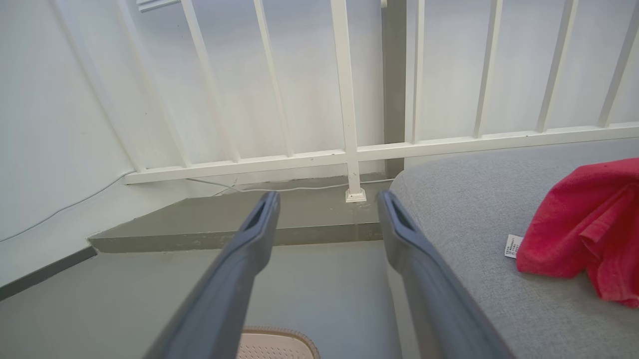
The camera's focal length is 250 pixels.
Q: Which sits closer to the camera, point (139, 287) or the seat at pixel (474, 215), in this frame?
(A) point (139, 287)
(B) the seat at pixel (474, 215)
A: (B) the seat at pixel (474, 215)
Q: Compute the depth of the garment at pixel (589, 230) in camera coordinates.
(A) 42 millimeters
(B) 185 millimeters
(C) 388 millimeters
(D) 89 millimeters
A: (B) 185 millimeters
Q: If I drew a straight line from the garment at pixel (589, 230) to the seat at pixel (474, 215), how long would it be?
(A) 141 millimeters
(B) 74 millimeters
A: (A) 141 millimeters
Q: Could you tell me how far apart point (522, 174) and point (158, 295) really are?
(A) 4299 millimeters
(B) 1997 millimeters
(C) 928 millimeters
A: (C) 928 millimeters
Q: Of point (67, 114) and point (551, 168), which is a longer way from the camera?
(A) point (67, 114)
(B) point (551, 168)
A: (A) point (67, 114)
